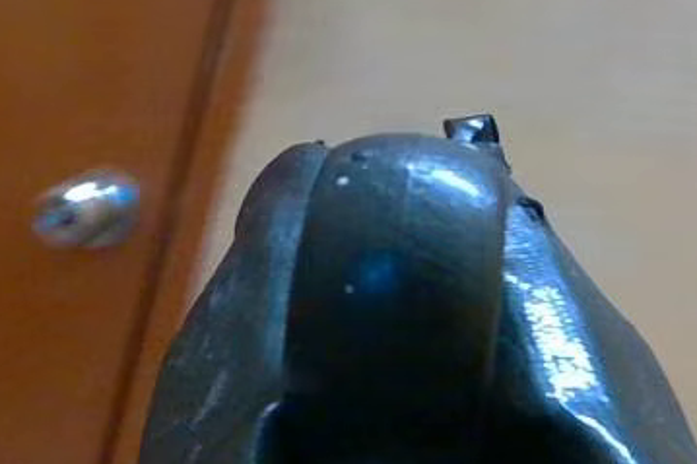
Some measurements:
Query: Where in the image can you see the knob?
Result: (82, 208)
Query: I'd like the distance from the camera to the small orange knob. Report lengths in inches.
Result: No small orange knob in this image
